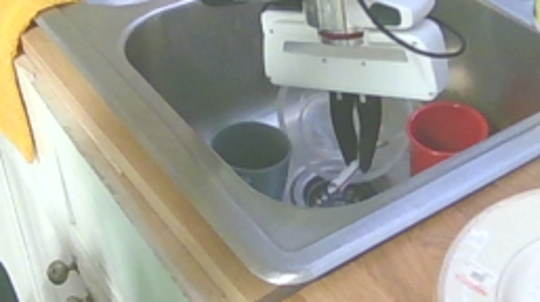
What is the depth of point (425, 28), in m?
0.79
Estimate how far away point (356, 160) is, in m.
0.89
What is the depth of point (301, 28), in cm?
85.0
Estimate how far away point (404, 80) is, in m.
0.81
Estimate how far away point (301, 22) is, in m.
0.85
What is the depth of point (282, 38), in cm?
86.9
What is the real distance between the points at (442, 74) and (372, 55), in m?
0.07
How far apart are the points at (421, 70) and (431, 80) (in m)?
0.01
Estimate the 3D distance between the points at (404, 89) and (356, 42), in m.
0.07
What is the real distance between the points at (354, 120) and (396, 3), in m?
0.16
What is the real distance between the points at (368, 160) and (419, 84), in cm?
12.4
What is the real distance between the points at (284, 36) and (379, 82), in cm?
11.5
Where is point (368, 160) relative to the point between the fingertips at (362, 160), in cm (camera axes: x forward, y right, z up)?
-1.4, 0.6, 0.1
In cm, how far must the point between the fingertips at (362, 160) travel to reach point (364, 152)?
2.3
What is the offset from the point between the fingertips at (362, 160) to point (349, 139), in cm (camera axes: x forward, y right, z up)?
-1.7, -1.5, 2.4
